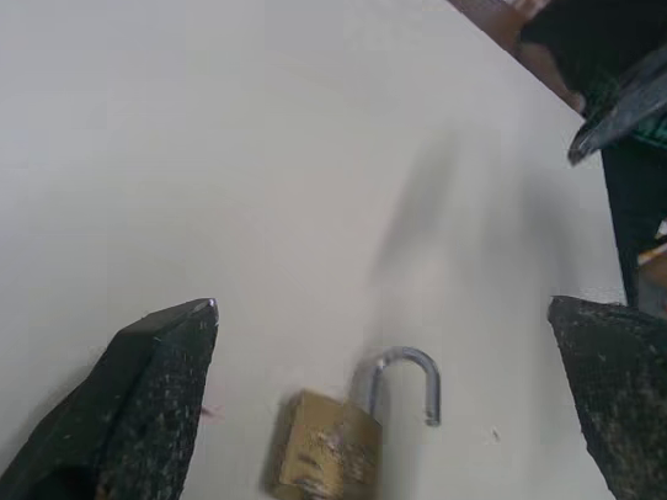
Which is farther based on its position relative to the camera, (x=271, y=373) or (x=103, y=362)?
(x=271, y=373)

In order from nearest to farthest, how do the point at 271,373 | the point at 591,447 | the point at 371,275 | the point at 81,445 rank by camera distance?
the point at 81,445 < the point at 591,447 < the point at 271,373 < the point at 371,275

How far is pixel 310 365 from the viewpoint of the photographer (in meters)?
0.123

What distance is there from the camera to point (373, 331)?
14.2 cm

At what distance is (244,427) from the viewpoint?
10.4 centimetres

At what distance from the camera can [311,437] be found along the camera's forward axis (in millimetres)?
103

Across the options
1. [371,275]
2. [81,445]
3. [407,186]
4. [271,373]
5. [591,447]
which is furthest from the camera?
[407,186]

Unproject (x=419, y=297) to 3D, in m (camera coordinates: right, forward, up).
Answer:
(0.030, 0.167, -0.016)

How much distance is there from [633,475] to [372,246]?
0.368 feet

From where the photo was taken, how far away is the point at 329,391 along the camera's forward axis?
12.1 cm

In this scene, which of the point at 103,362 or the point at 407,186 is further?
the point at 407,186

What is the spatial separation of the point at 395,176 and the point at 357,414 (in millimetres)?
123

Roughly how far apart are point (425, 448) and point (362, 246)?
2.75 inches

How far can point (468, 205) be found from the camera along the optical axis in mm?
235

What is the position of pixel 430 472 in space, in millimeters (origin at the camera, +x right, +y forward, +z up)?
(25, 123, -58)

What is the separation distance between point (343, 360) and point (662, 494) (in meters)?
0.078

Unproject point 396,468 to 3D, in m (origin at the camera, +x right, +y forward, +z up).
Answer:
(0.016, 0.118, -0.055)

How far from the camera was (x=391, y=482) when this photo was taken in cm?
11.6

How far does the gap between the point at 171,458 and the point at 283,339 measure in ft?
0.168

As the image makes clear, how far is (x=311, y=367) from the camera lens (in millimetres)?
122

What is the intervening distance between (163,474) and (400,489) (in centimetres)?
6.6

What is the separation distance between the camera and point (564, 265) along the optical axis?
26.0 cm

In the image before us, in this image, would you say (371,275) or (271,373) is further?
(371,275)
